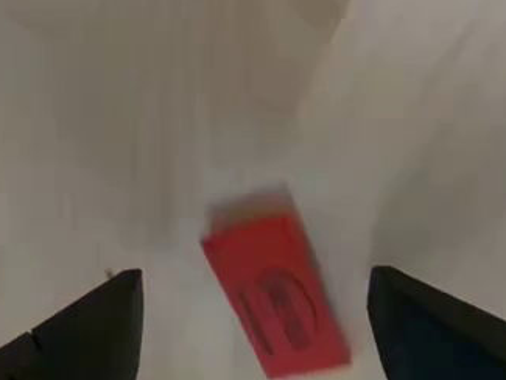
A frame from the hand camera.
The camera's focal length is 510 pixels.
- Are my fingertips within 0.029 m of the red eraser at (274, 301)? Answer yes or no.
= Yes
